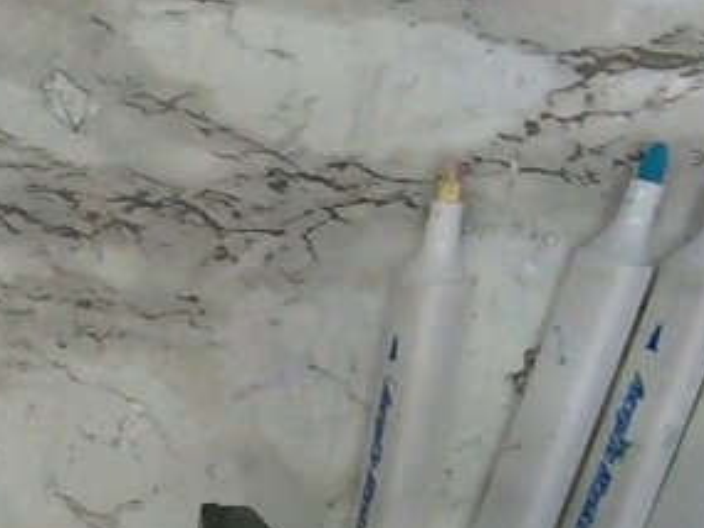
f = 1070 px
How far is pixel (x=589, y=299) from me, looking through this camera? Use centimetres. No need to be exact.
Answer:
It's about 19 centimetres away.
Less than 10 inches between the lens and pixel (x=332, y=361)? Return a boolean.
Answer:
true
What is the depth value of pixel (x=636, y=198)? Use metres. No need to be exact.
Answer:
Pixel (x=636, y=198) sits about 0.19 metres away.
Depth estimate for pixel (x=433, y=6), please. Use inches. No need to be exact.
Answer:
Maybe 8 inches.
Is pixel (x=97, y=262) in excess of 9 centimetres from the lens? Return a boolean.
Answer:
true
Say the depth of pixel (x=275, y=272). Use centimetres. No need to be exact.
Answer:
Close to 21 centimetres.
